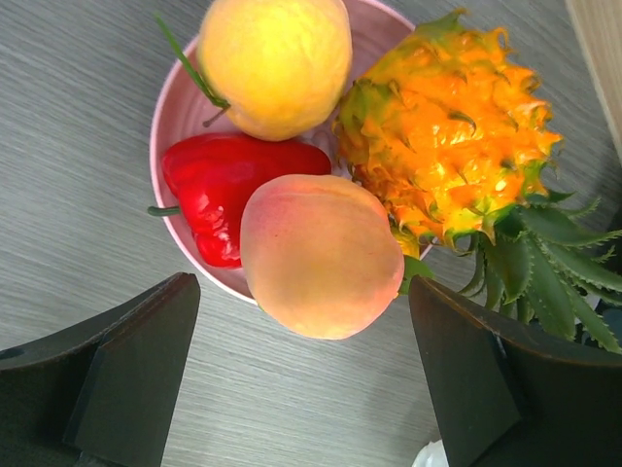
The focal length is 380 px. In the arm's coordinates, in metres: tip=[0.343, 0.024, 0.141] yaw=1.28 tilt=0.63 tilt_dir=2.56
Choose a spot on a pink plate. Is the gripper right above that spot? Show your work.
Pink plate: pixel (182, 109)
Going straight down, the gripper lands at: (303, 281)
Error right in the picture: about -0.051 m
Error up in the picture: about 0.068 m
Picture right, in the arm's axes = (cos(yaw), sin(yaw)) = (cos(1.28), sin(1.28)) = (0.287, 0.958)
Picture up, in the arm's axes = (-sin(yaw), cos(yaw)) = (-0.958, 0.287)
Move = error right * picture right + error up * picture up = -0.051 * (0.287, 0.958) + 0.068 * (-0.958, 0.287) = (-0.080, -0.029) m
Target = tip + move = (0.343, 0.024) + (-0.080, -0.029) = (0.263, -0.005) m
Length of the move = sqrt((-0.080)^2 + (-0.029)^2) = 0.085 m
Lined up (within 0.02 m)? 0.085 >= 0.02, so no
